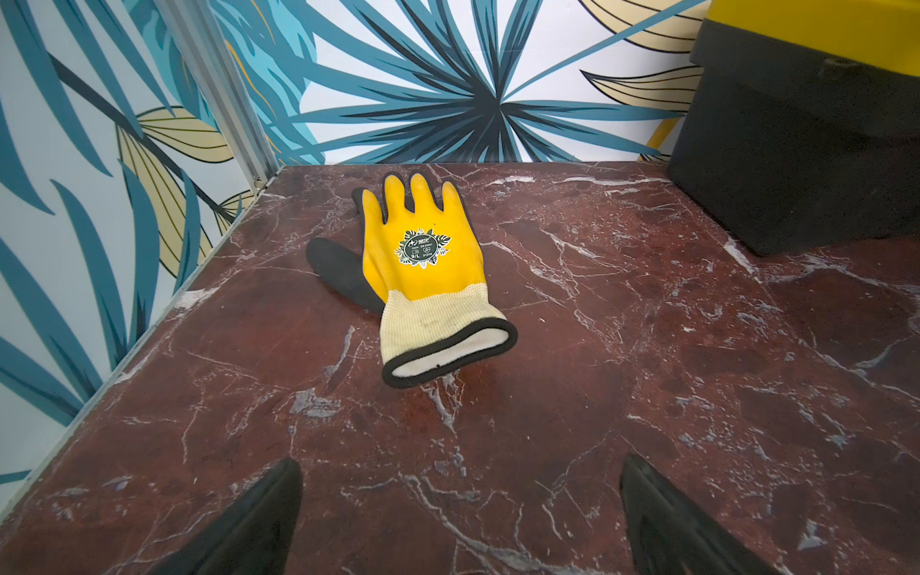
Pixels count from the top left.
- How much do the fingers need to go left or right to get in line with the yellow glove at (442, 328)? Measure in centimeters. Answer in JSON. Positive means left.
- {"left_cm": 1.0}
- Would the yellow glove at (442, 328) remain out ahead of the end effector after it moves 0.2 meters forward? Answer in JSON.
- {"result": false}
